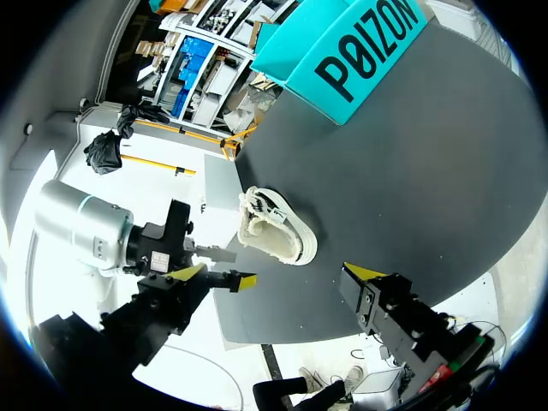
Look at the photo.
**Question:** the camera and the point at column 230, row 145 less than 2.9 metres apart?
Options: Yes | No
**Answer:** Yes

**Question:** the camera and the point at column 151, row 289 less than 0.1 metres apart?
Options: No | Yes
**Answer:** Yes

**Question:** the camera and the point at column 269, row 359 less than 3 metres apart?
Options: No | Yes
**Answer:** Yes

